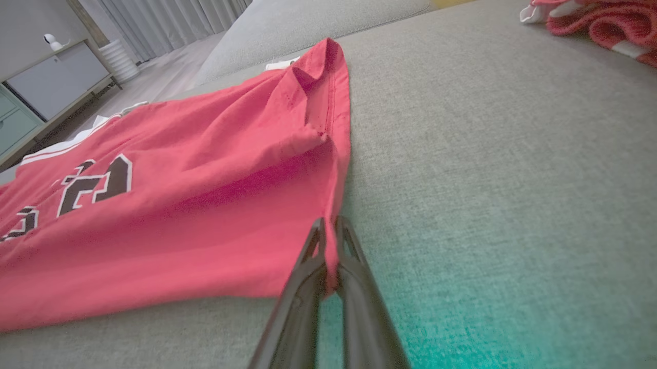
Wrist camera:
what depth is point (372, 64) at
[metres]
0.222
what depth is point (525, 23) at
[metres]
0.212
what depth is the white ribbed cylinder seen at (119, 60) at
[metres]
2.484
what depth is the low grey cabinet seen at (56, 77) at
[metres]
1.812
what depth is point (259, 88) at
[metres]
0.201
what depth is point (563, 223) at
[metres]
0.099
